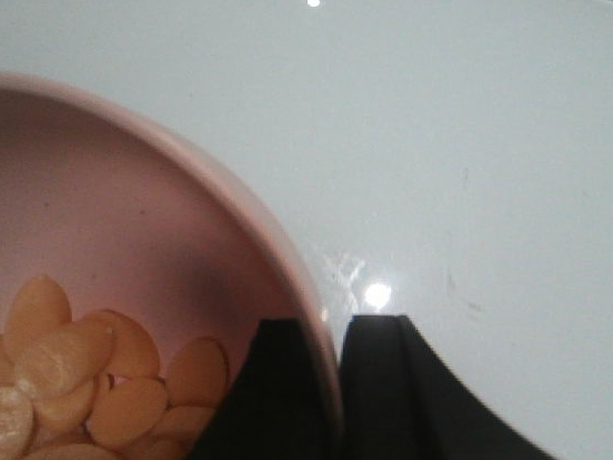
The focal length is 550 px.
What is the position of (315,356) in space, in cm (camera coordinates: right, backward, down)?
(0.2, -10.1, 2.3)

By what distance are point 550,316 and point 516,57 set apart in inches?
10.19

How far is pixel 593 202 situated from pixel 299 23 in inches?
11.77

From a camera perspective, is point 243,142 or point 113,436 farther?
point 243,142

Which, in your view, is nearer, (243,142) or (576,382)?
(576,382)

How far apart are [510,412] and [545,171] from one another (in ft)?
0.627

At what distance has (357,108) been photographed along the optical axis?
1.462ft

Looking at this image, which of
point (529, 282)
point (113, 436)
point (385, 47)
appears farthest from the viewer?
point (385, 47)

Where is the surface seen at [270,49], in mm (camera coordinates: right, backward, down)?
(-32, -486, -161)

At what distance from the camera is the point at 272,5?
20.64 inches

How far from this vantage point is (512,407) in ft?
1.014

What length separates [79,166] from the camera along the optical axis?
14.3cm

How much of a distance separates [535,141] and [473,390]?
216 mm

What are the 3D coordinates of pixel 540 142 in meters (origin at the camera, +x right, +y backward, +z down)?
(0.185, -0.428, -0.069)

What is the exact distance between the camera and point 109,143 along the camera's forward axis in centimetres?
13.8

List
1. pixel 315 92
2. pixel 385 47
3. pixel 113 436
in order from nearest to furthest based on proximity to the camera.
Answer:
pixel 113 436 < pixel 315 92 < pixel 385 47

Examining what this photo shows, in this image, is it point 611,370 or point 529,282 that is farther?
point 529,282

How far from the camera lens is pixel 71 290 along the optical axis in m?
0.163

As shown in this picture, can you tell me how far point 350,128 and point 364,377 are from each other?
0.354 metres

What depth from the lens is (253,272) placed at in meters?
0.150

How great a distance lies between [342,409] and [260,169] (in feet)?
1.073

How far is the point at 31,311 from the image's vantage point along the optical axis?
0.160 m

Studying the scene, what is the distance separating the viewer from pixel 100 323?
0.161 metres
